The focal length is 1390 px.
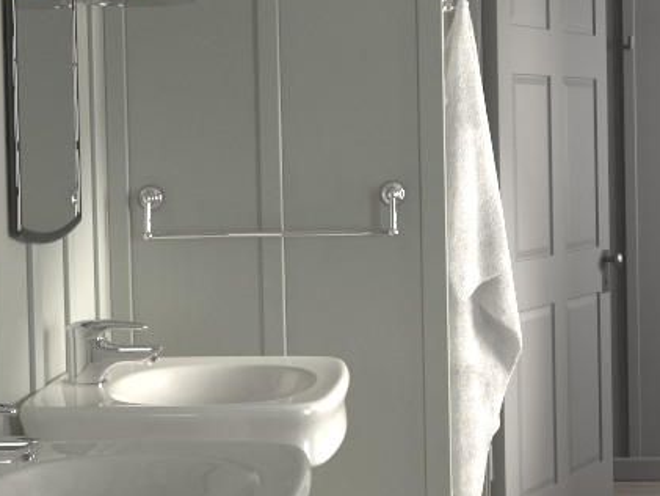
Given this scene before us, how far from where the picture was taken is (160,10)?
122 inches

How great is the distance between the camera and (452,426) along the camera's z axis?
324 centimetres

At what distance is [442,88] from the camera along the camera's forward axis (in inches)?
120

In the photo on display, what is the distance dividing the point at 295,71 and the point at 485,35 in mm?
1185

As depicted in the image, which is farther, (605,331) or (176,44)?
(605,331)

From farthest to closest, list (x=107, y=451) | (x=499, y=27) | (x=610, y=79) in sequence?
(x=610, y=79)
(x=499, y=27)
(x=107, y=451)

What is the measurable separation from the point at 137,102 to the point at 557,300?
1851 millimetres

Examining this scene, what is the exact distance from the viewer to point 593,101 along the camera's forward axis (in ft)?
15.4

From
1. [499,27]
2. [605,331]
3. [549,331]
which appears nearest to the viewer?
[499,27]

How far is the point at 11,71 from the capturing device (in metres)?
2.38

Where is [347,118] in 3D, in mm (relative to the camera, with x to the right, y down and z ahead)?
(39, -289, 3082)

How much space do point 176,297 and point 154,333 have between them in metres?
0.10

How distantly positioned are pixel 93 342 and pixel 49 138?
389 mm

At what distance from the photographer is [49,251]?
2.65 m

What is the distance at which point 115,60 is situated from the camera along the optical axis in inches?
122

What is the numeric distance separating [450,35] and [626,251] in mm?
2350

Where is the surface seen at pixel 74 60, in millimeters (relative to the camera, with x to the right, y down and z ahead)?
(-512, -376, 2776)

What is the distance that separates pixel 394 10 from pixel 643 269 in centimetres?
262

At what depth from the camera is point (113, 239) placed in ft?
10.3

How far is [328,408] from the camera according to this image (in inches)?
93.9

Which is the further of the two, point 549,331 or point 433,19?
point 549,331

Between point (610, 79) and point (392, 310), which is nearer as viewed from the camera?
point (392, 310)

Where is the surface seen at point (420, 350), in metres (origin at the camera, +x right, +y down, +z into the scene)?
(0.20, 0.23, 3.11)
